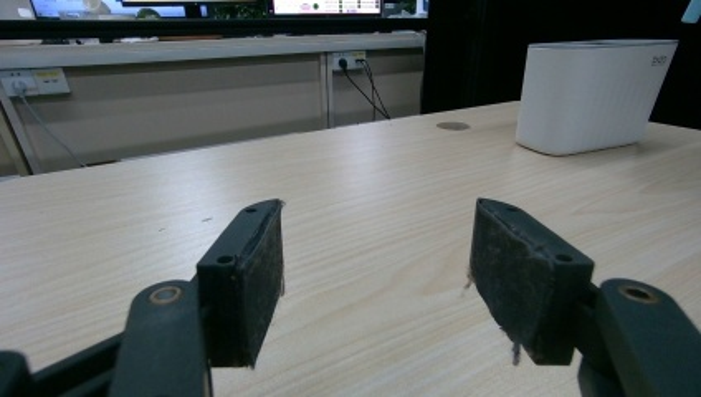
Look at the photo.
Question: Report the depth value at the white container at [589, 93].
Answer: approx. 36.3 cm

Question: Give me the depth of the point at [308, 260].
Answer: approx. 22.7 cm

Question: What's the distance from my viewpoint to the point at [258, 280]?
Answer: approx. 7.6 cm

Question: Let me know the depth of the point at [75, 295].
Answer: approx. 19.9 cm

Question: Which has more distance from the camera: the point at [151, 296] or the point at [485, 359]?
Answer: the point at [485, 359]

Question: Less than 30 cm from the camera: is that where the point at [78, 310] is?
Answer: yes

